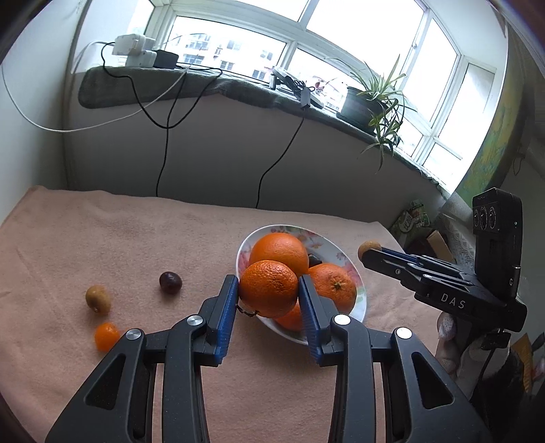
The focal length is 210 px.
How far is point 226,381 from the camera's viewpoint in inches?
5.87

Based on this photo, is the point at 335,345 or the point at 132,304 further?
the point at 132,304

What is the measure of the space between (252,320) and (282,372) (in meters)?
0.07

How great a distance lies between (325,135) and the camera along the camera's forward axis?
1.522 ft

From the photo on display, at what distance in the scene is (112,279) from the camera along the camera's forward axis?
0.18 metres

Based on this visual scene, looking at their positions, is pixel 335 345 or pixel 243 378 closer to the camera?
pixel 335 345

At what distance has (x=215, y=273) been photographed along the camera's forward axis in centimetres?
24.0

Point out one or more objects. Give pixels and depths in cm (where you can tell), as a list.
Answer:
- dark cherry (170,282): 19.4 cm
- plant (376,96)
- kiwi (98,299): 13.8 cm
- mandarin (269,290): 10.5 cm
- small orange fruit (106,336): 12.2 cm
- flowered bowl (327,243): 31.3 cm

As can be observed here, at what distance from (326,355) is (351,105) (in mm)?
652

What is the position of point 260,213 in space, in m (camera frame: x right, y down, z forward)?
(-0.015, -0.023, 0.367)

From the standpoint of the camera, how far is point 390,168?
60.4 centimetres

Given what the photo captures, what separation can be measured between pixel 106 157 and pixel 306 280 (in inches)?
18.46

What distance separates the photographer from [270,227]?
292 mm

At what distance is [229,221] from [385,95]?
0.55 meters

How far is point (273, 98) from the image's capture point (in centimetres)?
37.4

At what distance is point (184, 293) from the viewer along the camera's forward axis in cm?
20.6

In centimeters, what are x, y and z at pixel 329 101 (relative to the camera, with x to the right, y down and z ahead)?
(37.5, -76.7, 108.5)
